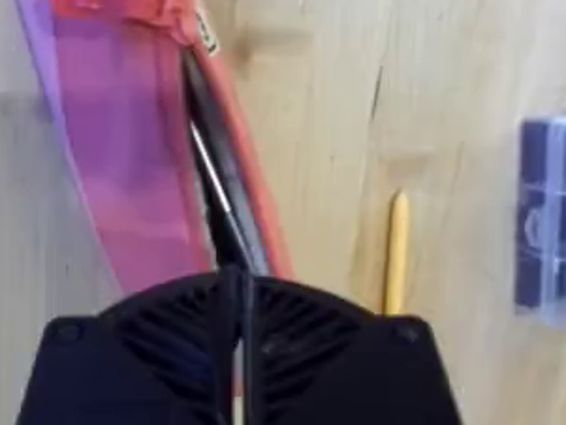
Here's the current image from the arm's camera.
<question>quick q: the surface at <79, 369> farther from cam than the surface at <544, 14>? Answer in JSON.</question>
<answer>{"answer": false}</answer>
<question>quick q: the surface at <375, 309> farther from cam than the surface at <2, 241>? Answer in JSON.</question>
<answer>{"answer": true}</answer>
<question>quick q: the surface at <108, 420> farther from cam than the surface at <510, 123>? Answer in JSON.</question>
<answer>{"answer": false}</answer>
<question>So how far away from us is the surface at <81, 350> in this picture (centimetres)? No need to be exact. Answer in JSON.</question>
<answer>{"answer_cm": 16}</answer>
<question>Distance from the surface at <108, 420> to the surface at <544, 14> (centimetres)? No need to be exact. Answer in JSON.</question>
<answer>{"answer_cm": 39}</answer>
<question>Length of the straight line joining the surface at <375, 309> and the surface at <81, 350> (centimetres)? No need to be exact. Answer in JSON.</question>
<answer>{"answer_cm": 29}</answer>
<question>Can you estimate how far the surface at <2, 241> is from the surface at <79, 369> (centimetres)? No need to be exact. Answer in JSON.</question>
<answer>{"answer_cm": 20}</answer>
